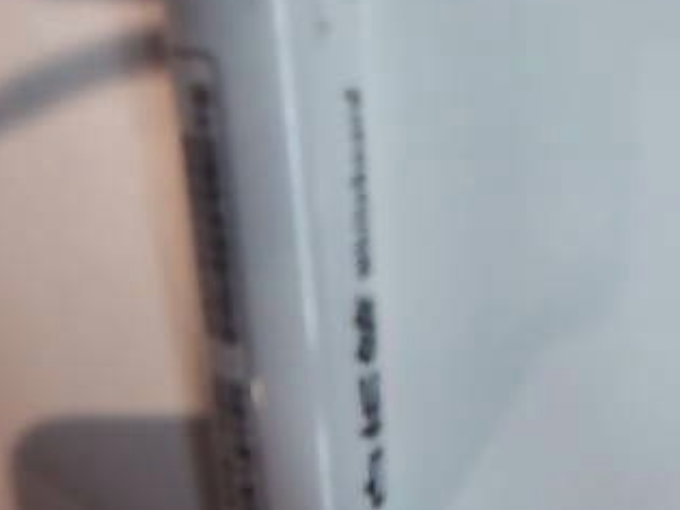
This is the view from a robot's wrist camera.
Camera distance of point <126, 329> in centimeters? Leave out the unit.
9.8

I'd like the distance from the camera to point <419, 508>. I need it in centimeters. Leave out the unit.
10.3

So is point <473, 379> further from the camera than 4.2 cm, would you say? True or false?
True

